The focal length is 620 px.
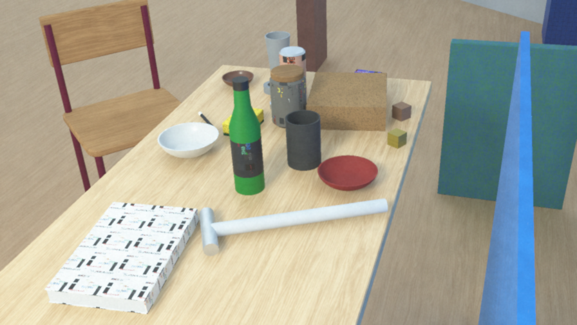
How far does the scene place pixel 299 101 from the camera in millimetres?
1423

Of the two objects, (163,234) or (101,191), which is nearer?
(163,234)

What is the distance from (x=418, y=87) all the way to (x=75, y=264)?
98.4 cm

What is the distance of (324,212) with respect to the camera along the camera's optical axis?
1116mm

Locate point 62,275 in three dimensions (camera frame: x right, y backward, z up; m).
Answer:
(-0.360, -0.992, -0.180)

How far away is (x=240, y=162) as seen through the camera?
1182 mm

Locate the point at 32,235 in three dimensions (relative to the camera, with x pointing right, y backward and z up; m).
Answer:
(-1.059, -2.577, -0.302)

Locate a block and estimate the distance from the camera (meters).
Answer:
(397,138), 1.337 meters

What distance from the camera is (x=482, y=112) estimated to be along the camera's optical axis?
2.453 metres

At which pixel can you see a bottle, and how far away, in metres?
(245, 142), 1.157 metres

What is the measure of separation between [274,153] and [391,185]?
10.93 inches

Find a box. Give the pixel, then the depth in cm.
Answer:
(349,100), 142.7 cm

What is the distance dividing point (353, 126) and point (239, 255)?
49.5 cm

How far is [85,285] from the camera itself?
0.969 metres

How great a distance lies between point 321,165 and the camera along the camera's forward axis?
124.7 cm

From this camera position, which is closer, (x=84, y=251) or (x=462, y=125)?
(x=84, y=251)

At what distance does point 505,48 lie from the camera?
230.2cm

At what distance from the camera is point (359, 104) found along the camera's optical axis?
140.7 cm

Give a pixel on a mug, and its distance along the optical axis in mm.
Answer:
(303,140), 1250 mm

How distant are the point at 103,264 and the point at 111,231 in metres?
0.090

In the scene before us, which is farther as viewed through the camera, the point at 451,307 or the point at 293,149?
the point at 451,307
